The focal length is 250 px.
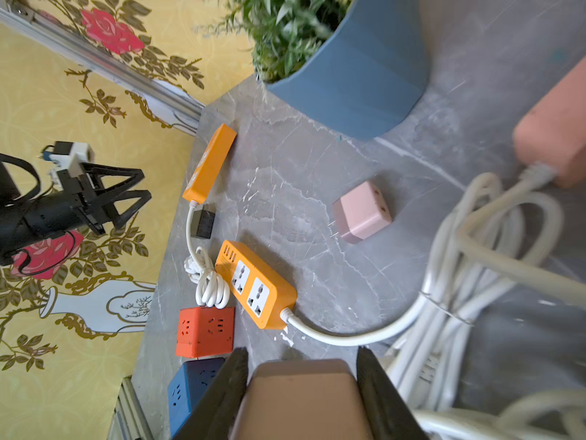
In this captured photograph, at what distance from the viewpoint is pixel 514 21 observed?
0.655 feet

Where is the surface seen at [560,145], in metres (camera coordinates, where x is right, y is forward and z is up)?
(0.140, 0.127, 0.037)

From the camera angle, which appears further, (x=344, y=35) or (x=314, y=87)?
(x=314, y=87)

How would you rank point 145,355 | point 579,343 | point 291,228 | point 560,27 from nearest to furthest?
point 579,343 → point 560,27 → point 291,228 → point 145,355

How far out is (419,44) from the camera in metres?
0.205

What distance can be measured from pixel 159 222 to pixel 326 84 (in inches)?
25.55

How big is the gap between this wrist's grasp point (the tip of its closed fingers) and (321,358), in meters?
0.175

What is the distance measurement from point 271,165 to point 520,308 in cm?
33.2

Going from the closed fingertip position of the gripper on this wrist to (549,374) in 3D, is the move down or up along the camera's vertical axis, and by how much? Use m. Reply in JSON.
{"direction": "down", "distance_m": 0.033}

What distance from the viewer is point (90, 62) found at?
0.581 m

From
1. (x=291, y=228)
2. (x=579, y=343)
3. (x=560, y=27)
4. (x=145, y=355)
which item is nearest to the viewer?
(x=579, y=343)

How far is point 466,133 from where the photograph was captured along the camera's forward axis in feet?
0.671

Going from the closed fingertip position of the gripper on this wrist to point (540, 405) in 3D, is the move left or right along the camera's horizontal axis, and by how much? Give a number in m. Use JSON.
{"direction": "right", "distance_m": 0.125}

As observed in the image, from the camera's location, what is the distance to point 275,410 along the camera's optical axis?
0.232 ft

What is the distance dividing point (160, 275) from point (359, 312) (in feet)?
1.931

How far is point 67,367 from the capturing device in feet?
1.908

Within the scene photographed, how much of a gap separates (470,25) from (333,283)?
0.858ft

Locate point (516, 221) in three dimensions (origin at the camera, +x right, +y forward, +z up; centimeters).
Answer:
(15.1, 16.5, -0.1)

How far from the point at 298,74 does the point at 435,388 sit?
229 millimetres

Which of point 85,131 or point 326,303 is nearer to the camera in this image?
point 326,303

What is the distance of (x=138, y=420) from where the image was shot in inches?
20.28

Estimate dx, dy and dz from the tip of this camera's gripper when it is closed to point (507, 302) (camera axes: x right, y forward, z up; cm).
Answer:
(14.0, 6.6, 0.0)

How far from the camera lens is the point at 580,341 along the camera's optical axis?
0.135 meters

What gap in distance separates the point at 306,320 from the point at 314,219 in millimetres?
109

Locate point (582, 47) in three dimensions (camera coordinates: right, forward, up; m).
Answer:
(0.198, 0.166, 0.110)

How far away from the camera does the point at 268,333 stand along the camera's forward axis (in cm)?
31.3
